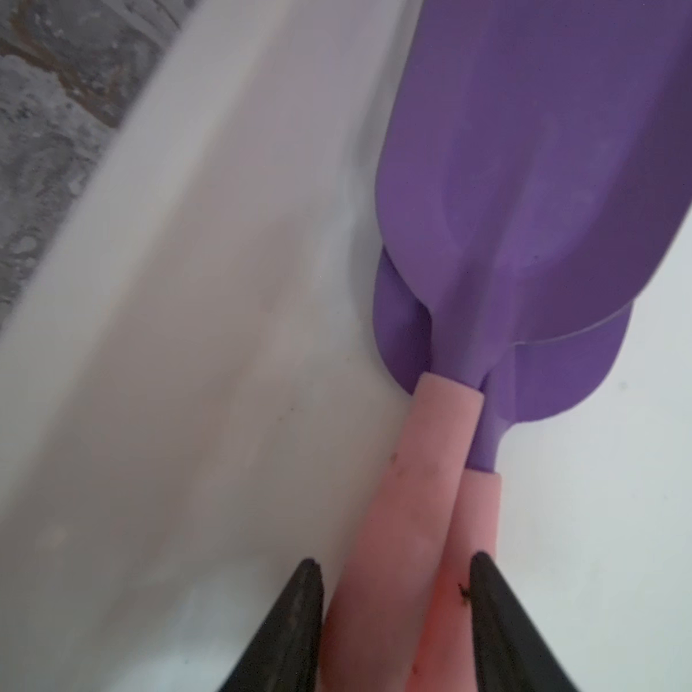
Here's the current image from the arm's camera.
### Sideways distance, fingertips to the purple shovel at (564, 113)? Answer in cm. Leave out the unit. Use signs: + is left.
-4.3

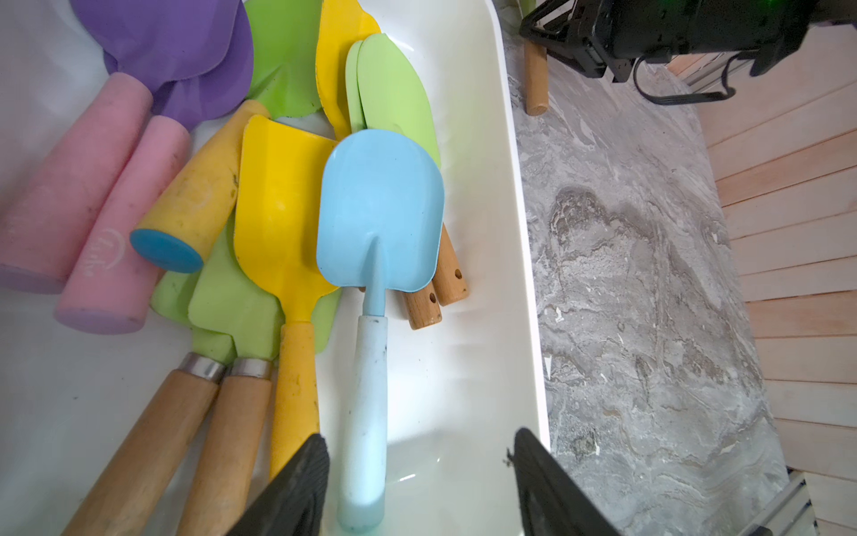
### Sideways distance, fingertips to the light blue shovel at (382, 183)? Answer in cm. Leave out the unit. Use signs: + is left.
2.2

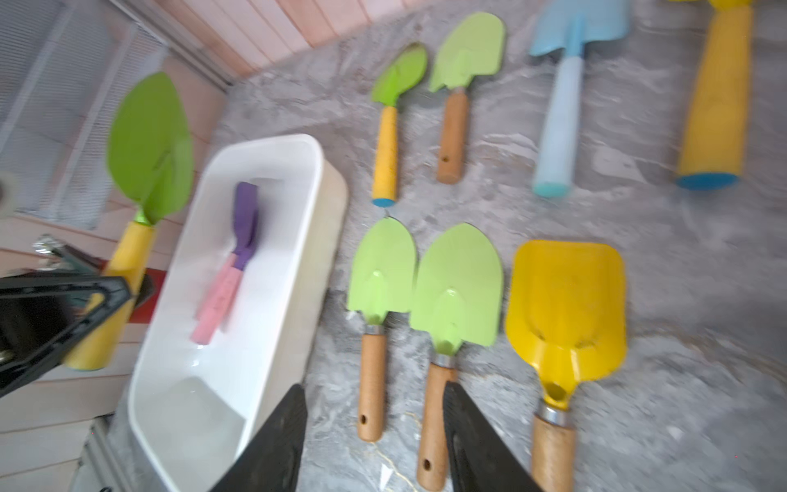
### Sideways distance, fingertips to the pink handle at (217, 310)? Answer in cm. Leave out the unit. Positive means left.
21.9

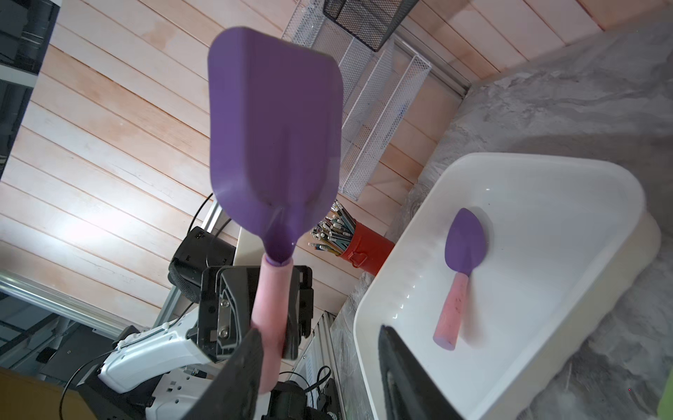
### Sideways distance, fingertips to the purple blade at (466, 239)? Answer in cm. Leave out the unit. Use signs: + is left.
-21.6

